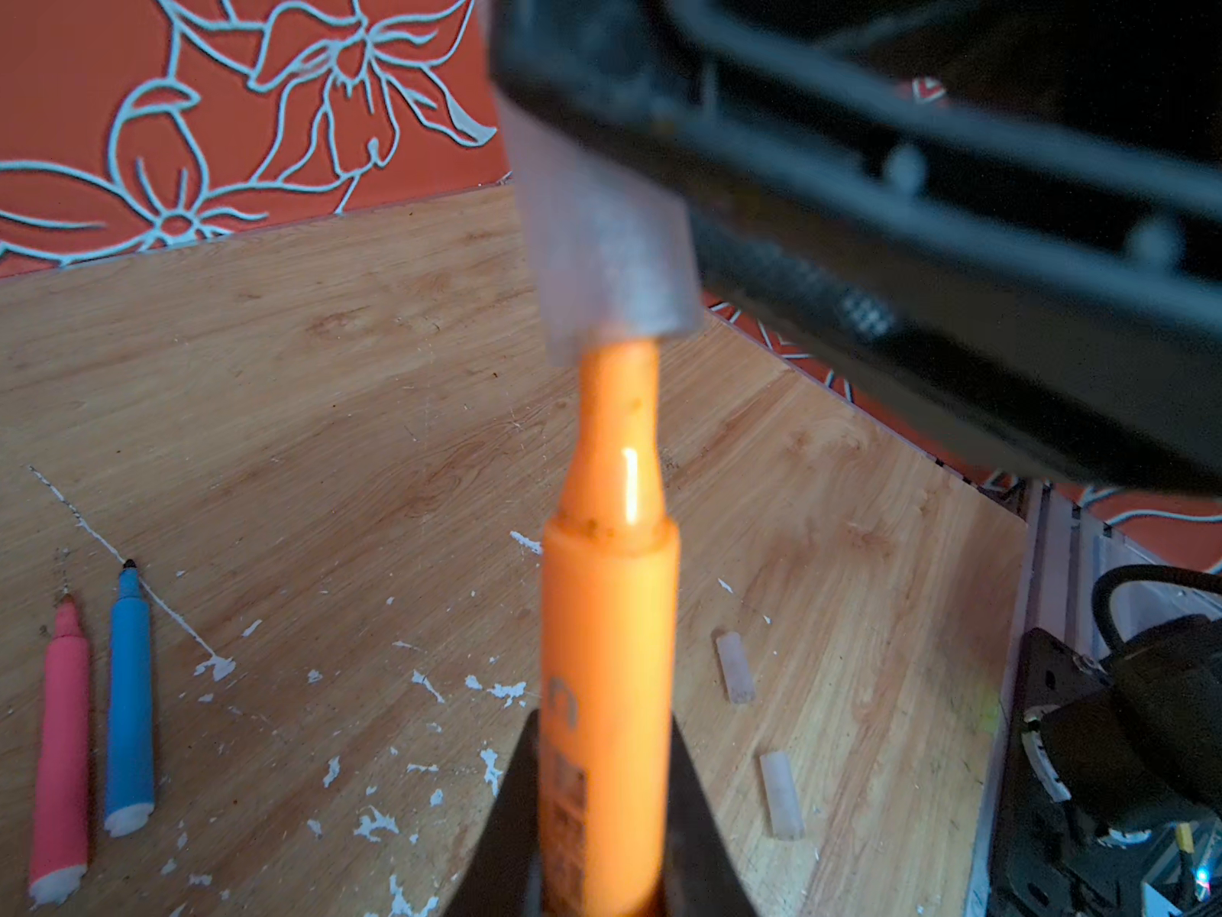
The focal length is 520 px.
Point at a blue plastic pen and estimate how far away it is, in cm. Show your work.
Position in the image: (130, 699)
Edge pixels: (128, 834), (138, 571)
Size in the image = sqrt((138 - 128)^2 + (834 - 571)^2) = 263 px
Actual size ≈ 11.6 cm
Distance from the camera = focal length * actual size / size in the image = 520 * 11.6 / 263 = 22.9 cm
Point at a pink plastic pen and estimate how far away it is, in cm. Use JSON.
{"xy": [61, 738], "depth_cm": 21.6}
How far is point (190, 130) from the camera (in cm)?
45.2
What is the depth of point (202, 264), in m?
0.453
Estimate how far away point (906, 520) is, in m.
0.450
